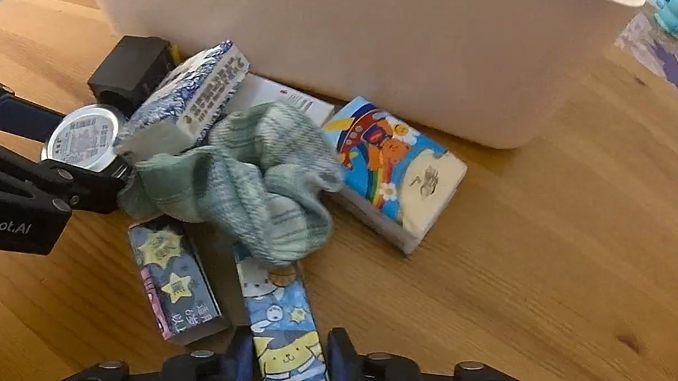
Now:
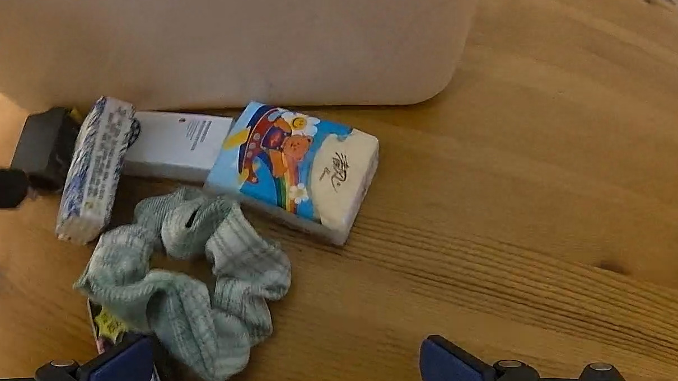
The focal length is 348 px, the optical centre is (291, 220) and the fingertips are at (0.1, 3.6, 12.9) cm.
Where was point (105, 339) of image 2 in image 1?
[151, 267]
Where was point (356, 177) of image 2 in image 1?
[442, 194]
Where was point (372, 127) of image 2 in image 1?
[460, 156]
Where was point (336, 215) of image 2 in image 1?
[418, 221]
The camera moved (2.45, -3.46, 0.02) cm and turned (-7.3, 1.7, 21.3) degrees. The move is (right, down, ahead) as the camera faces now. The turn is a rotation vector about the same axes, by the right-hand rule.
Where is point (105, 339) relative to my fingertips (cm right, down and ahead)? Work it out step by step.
Same point in image 1: (151, 267)
Lens distortion: too large to triangulate
Depth ≈ 14.0 cm
Right of the camera ≈ -8.8 cm
Down from the camera ≈ 5.6 cm
Offset = (right, down, depth) − fingertips = (-8.8, 5.6, 14.0) − (0.1, 3.6, 12.9) = (-8.9, 2.0, 1.1) cm
If I closed now, would that point be between the fingertips? no
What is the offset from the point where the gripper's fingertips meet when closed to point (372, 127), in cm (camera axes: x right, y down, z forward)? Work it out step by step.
Same point in image 1: (460, 156)
Lens distortion: too large to triangulate
Depth ≈ 16.2 cm
Right of the camera ≈ 3.9 cm
Down from the camera ≈ -4.5 cm
Offset = (right, down, depth) − fingertips = (3.9, -4.5, 16.2) − (0.1, 3.6, 12.9) = (3.8, -8.1, 3.3) cm
If I closed now, would that point be between the fingertips? no
